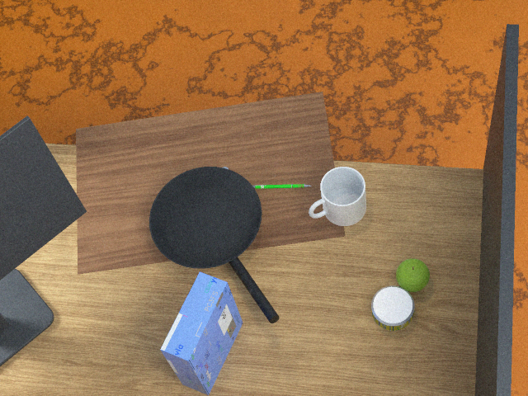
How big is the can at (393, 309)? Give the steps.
Actual span ≈ 8.9 cm
Endpoints: (393, 285), (393, 330)
Span in the image = 330 - 285 = 45 px
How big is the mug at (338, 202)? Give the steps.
Actual span ≈ 12.1 cm
Endpoints: (333, 223), (349, 167)
Span in the image = √((349 - 333)² + (223 - 167)²) = 58 px
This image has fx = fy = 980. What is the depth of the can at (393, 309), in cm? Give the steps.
Distance from the camera = focal length × actual span / span in the image = 980 × 8.9 / 45 = 193.8 cm
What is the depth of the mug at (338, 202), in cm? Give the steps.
Distance from the camera = focal length × actual span / span in the image = 980 × 12.1 / 58 = 204.4 cm
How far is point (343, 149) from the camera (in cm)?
296.8
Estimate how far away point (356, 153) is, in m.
2.96
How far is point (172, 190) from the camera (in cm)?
212.2
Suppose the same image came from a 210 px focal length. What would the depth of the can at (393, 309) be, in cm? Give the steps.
Distance from the camera = focal length × actual span / span in the image = 210 × 8.9 / 45 = 41.5 cm
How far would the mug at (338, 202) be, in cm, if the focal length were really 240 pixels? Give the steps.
Distance from the camera = focal length × actual span / span in the image = 240 × 12.1 / 58 = 50.1 cm
